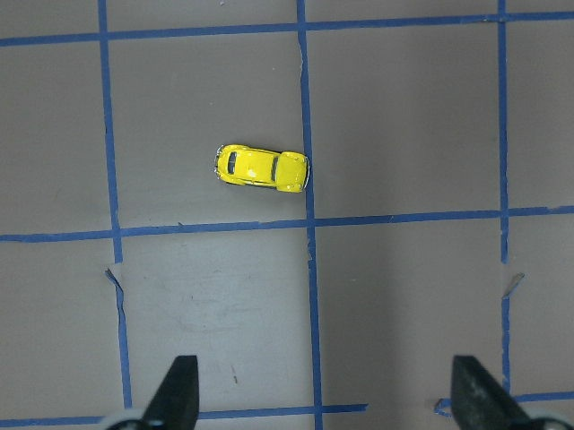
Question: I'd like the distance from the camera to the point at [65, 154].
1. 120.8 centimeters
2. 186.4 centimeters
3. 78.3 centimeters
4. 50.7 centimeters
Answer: 4

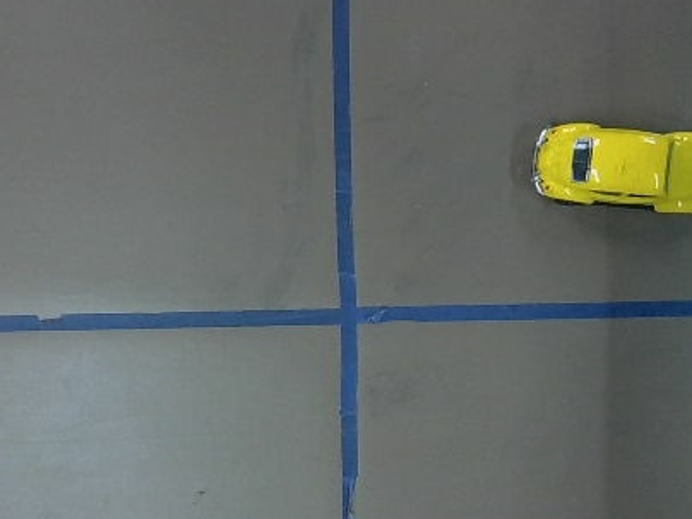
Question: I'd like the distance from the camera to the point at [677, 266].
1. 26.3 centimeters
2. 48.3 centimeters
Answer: 2

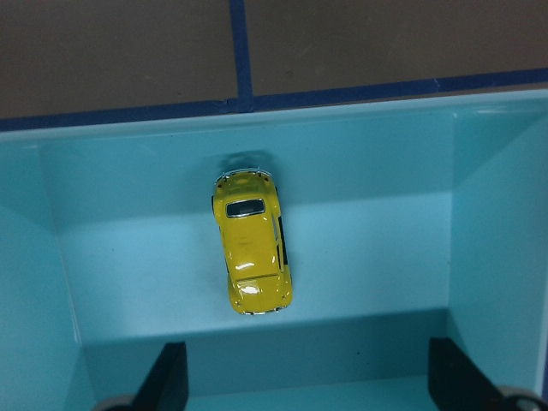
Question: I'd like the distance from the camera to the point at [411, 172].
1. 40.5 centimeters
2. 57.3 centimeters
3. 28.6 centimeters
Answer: 3

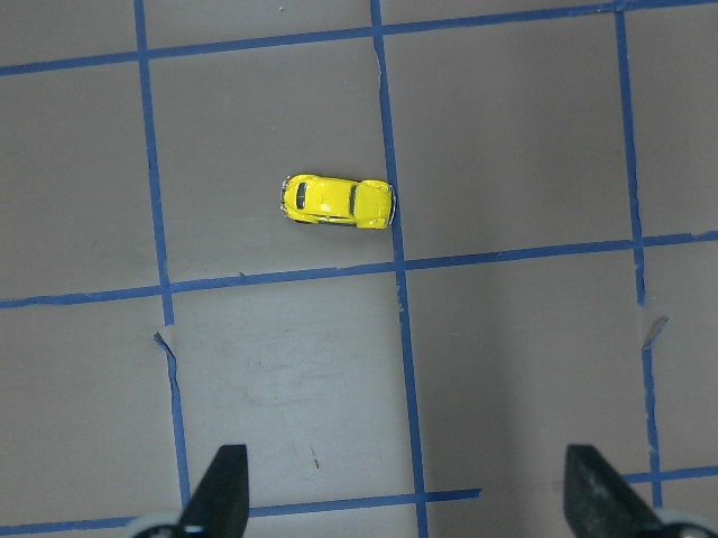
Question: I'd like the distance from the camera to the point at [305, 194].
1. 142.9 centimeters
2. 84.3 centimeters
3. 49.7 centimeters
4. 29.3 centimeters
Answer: 3

